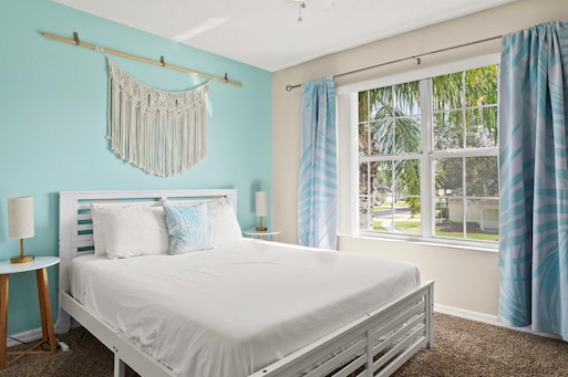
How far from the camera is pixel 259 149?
453 centimetres

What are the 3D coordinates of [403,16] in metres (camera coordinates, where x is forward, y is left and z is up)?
(3.10, -1.01, 1.46)

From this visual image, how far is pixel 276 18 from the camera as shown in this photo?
318 centimetres

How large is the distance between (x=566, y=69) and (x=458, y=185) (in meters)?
1.18

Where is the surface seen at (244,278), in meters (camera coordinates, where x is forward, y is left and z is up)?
(2.24, 0.24, -0.55)

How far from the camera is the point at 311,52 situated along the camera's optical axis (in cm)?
399

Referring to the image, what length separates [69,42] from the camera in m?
3.01

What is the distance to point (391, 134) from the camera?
375 centimetres

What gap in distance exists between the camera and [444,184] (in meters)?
3.38

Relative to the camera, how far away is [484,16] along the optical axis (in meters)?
2.97

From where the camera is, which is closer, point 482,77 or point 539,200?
point 539,200

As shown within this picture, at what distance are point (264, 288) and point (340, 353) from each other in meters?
0.53

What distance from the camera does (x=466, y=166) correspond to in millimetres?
3248

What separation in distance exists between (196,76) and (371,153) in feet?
6.61

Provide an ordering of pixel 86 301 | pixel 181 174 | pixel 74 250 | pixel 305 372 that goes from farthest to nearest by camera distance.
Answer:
pixel 181 174 → pixel 74 250 → pixel 86 301 → pixel 305 372

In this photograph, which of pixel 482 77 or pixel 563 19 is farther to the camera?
pixel 482 77

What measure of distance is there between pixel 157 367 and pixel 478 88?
3.25 metres

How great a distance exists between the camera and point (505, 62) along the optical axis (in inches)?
110

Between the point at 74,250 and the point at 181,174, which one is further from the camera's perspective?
the point at 181,174

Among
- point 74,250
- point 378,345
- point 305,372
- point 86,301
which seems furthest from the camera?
point 74,250

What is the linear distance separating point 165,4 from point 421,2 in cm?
201

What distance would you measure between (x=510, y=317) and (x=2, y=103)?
4.05m

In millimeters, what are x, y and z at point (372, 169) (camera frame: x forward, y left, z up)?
(3943, -959, 202)
